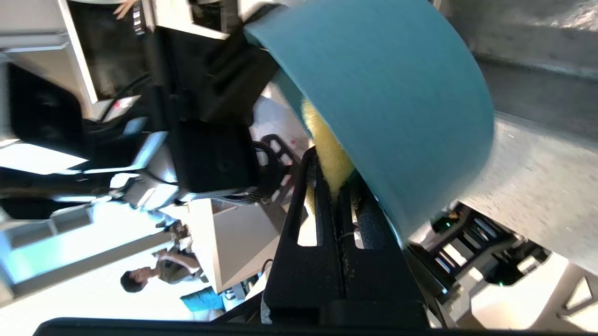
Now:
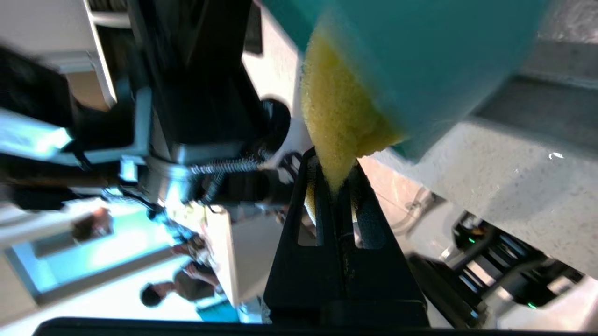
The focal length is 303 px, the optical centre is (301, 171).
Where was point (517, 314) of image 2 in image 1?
[488, 293]
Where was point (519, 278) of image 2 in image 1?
[491, 260]
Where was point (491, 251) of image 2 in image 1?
[465, 234]
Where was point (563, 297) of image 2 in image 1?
[530, 275]
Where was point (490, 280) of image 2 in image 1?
[463, 260]
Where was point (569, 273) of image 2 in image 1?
[536, 253]
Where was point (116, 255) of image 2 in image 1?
[96, 244]
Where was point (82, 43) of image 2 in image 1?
[51, 22]
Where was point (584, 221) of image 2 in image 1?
[538, 194]
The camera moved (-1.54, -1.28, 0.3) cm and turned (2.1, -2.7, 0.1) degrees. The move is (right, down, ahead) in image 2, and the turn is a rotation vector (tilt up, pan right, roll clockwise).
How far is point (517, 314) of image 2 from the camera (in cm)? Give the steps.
Same point in image 1: (488, 293)
Lens distortion: small
With the camera's turn undone = (488, 293) rotated by (-2.1, 2.7, -0.1) degrees = (512, 310)
Shift in x = 512 − 517 = -5 px, too small to triangulate
Estimated depth ≈ 99.9 cm
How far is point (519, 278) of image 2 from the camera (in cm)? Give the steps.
Same point in image 1: (491, 260)
Lens distortion: small
With the camera's turn undone = (491, 260) rotated by (-2.1, 2.7, -0.1) degrees = (514, 275)
Shift in x = 514 − 519 = -5 px, too small to triangulate
Estimated depth ≈ 104.7 cm
